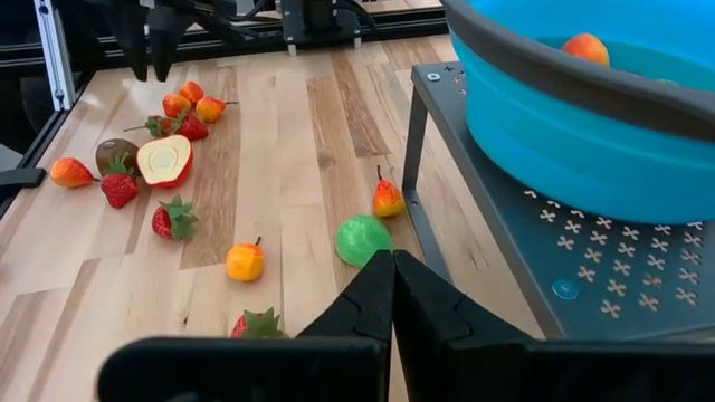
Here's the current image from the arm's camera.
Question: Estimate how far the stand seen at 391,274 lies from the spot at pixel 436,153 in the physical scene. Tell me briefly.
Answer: Just about 13.6 inches.

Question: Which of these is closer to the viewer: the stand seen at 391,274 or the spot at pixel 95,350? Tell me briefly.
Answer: Pretty sure it's the stand seen at 391,274.

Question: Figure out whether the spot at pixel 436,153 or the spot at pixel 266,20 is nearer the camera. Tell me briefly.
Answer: The spot at pixel 436,153 is closer.

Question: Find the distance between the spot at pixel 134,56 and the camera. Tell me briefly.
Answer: About 13.9 inches from the camera.

